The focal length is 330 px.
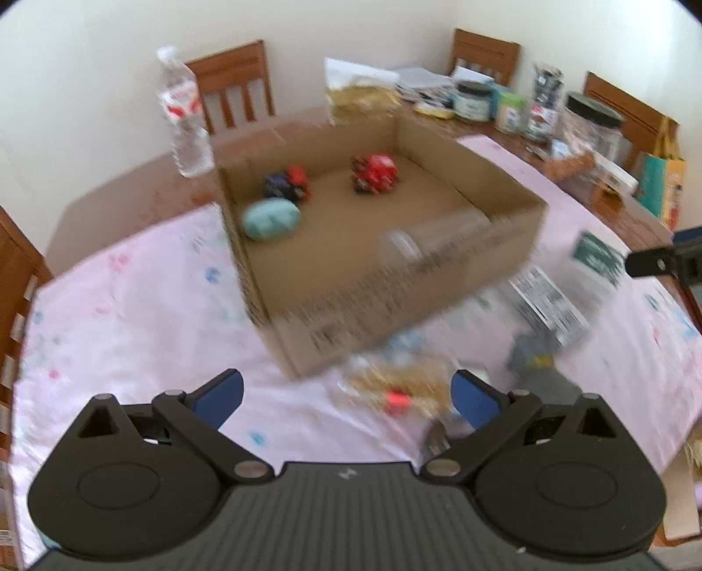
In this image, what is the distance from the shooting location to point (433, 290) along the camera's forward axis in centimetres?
23.1

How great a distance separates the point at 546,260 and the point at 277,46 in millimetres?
1233

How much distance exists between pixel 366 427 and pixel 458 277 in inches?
5.01

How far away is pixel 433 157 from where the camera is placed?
36.1cm

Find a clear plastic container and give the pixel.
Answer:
[430,237]

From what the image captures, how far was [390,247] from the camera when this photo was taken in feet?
0.792

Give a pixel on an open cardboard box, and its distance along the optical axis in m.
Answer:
[395,299], 0.214 m

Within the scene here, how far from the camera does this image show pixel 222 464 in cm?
6.0

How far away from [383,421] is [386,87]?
0.537 metres

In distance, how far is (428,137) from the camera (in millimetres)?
351

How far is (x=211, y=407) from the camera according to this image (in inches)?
4.20

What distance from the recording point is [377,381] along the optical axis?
8.22 inches

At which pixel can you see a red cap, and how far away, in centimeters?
(397,403), 18.6 centimeters

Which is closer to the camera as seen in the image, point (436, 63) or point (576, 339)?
point (576, 339)

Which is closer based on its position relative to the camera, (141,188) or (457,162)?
(457,162)

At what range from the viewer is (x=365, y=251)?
0.301m

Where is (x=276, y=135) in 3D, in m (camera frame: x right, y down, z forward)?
(-0.128, -0.288, 0.533)

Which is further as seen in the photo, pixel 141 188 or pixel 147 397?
pixel 141 188

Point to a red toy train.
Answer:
(375, 172)

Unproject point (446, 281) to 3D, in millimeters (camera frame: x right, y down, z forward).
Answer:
(72, -10, 230)

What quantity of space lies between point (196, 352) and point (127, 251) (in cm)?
20.6
